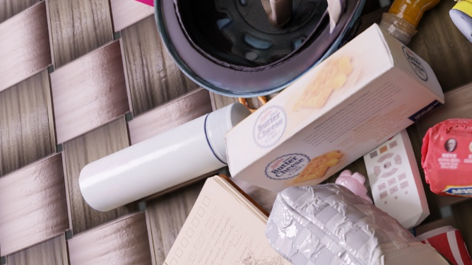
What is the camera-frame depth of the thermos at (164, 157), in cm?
78.1
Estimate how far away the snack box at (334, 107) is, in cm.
66.0
